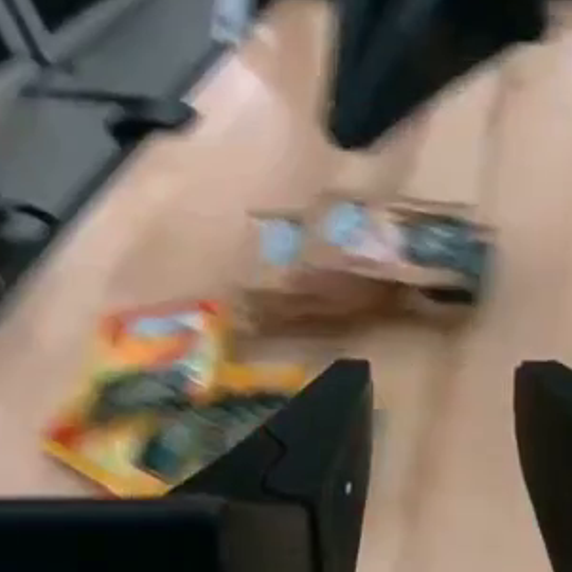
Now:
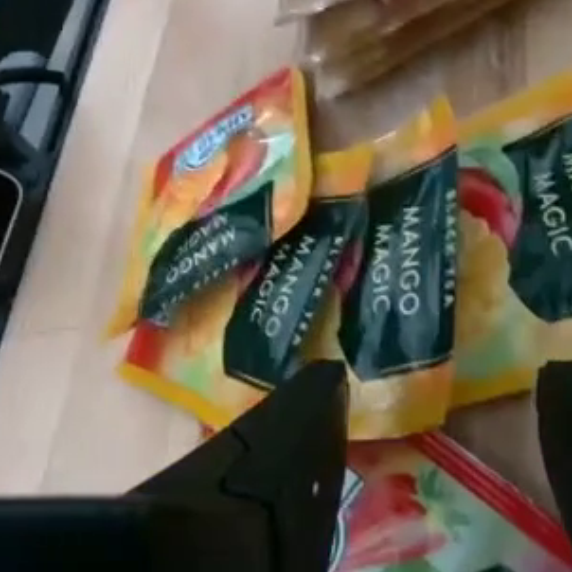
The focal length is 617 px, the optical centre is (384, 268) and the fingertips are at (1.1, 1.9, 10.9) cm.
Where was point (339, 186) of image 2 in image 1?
[236, 389]
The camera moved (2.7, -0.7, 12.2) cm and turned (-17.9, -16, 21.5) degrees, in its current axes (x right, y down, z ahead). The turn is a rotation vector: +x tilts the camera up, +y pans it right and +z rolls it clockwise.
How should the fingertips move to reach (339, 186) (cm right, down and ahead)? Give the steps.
Same point in image 1: (236, 389)
Lens distortion: small
Without the rotation = (236, 389) rotated by (17.9, 16, -21.5) degrees = (426, 209)
Parallax in x = 426 - 339 = 87 px
Pixels from centre = 426 - 384 = 42 px
Depth = (focal length * move right - pixels from centre * move ahead) / parallax = (617 * 2.7 - 42 * 12.2) / 87 = (1665.9 - 512.4) / 87 = 1153.5 / 87 = 13.3 cm
Right of the camera = (x - centre x) * depth / focal length = (339 - 384) * 13.3 / 617 = -1.0 cm
Down from the camera = (y - centre y) * depth / focal length = (186 - 268) * 13.3 / 617 = -1.8 cm
Offset = (right, down, depth) - fingertips = (-1.0, -1.8, 13.3) - (1.1, 1.9, 10.9) = (-2.1, -3.7, 2.4) cm
Between the fingers? no
